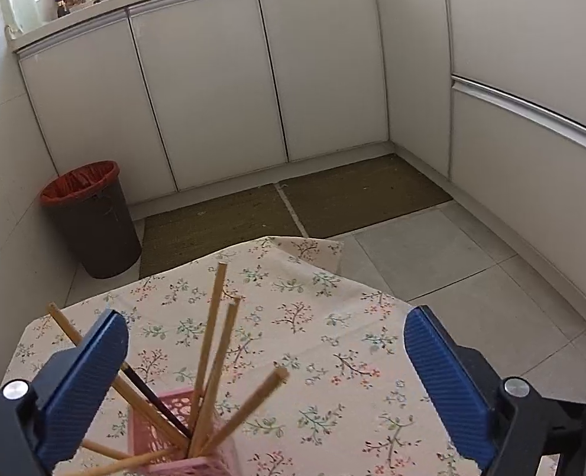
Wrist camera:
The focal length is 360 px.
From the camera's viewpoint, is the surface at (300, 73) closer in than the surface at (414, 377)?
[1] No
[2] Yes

1

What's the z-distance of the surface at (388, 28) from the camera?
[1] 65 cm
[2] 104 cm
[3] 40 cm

2

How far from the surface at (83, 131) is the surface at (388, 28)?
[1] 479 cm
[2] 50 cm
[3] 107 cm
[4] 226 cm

3

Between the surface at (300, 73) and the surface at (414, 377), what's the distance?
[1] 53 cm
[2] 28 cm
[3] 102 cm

3

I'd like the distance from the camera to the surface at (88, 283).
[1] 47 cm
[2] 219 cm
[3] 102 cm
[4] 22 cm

3

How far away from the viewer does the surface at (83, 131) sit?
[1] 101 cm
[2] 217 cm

1

